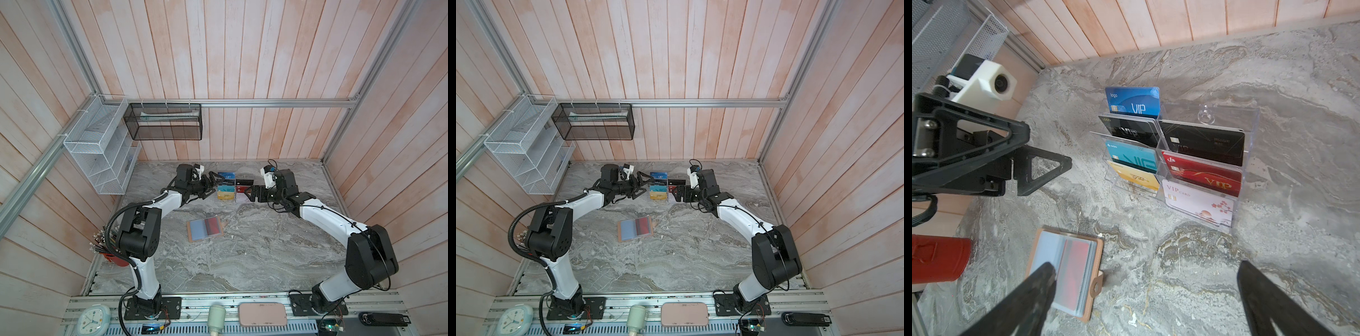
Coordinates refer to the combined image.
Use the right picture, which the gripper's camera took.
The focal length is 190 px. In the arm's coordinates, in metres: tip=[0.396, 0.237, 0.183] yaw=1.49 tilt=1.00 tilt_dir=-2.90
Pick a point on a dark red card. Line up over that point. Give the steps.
Dark red card: pixel (1077, 262)
Going straight down, the gripper lands at: (1204, 266)
Offset right in the picture ≈ -0.193 m
Offset up in the picture ≈ 0.008 m
Picture right, in the arm's axes = (cos(yaw), sin(yaw)) = (cos(1.49), sin(1.49)) = (0.081, 0.997)
Picture up, in the arm's axes = (-sin(yaw), cos(yaw)) = (-0.997, 0.081)
Move = offset right × picture right + offset up × picture up = -0.193 × (0.081, 0.997) + 0.008 × (-0.997, 0.081) = (-0.024, -0.192) m
New position = tip + move = (0.396, 0.237) + (-0.024, -0.192) = (0.372, 0.045) m
Distance to move = √((-0.024)² + (-0.192)²) = 0.193 m
Lined up before moving (within 0.02 m)? 0.193 ≥ 0.02, so no
